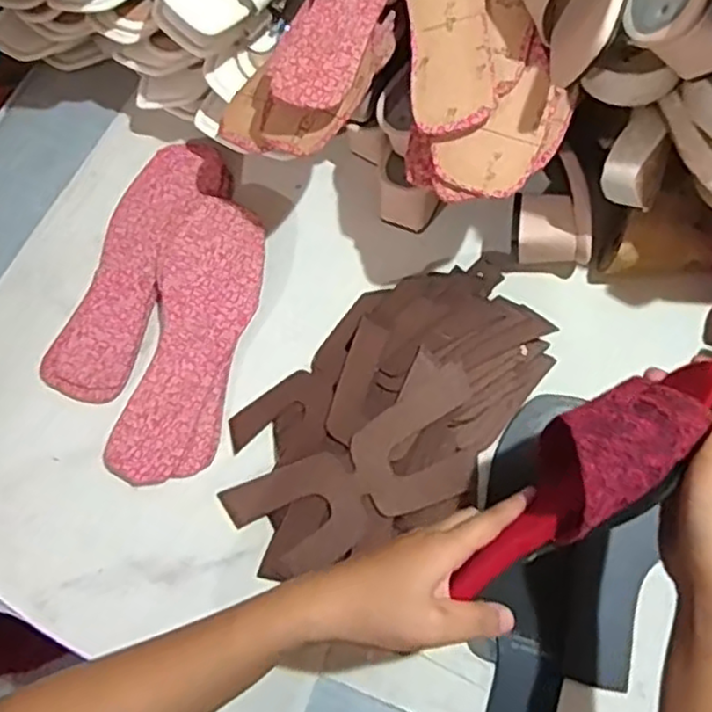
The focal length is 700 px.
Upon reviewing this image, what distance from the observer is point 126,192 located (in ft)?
2.140

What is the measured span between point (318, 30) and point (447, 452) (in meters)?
0.324

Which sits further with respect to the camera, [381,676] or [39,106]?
[39,106]

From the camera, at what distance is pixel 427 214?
63.3cm

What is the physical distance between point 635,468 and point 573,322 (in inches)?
9.46

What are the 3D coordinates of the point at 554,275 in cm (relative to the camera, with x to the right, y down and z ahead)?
(17.4, -7.2, 59.6)

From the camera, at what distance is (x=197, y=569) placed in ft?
1.824

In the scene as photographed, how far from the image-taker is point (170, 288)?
607 millimetres

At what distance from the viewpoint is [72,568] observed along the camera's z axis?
0.559 meters

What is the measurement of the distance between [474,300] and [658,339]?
0.164 m

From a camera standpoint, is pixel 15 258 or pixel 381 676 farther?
pixel 15 258

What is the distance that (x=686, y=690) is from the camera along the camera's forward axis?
13.92 inches

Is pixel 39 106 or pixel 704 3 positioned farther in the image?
pixel 39 106

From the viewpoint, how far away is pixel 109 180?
0.662m

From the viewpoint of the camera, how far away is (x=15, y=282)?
0.643m

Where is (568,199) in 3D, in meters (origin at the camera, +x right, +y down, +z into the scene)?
(0.176, -0.130, 0.558)

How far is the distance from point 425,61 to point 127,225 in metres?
0.317

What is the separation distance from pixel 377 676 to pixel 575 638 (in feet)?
0.470

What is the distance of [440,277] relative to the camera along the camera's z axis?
1.898 ft

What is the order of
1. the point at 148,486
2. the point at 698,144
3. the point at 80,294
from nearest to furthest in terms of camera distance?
the point at 698,144
the point at 148,486
the point at 80,294

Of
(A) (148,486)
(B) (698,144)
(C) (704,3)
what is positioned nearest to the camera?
(C) (704,3)

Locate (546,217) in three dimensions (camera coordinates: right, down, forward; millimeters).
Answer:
(156, -114, 553)

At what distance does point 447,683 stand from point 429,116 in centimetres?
39.7
